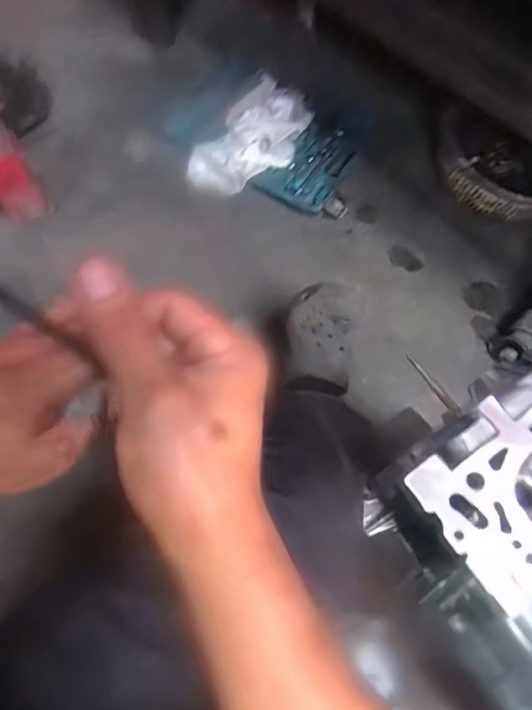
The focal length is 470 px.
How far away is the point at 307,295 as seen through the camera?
0.631m

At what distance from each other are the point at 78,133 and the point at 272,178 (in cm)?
48.1

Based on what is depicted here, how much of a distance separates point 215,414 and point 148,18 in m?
1.289

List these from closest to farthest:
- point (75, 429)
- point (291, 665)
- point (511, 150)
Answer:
point (291, 665) < point (75, 429) < point (511, 150)

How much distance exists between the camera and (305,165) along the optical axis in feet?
2.976

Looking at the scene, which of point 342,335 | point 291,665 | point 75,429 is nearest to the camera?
point 291,665

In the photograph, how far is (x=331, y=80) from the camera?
3.467ft

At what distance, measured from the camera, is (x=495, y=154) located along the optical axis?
879mm

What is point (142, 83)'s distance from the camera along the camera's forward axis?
108.0cm

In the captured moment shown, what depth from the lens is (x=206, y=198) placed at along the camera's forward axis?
36.53 inches

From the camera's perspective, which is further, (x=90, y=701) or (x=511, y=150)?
(x=511, y=150)

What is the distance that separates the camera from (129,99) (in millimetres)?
1063

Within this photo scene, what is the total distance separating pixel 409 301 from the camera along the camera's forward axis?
33.90 inches

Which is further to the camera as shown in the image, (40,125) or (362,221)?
(40,125)

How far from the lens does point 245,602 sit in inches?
7.02

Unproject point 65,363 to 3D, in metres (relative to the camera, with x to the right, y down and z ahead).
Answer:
(-0.097, 0.004, 0.229)

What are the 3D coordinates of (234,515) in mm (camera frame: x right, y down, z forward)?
(-12, 62, 183)

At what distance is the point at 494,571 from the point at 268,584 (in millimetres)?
184

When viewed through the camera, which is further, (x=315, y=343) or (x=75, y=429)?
(x=315, y=343)

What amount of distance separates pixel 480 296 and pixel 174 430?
2.722ft

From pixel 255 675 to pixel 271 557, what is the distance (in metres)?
0.040

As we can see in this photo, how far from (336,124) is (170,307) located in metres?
0.896

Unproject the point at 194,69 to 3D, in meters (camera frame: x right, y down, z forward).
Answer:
(-0.162, -0.643, 1.062)
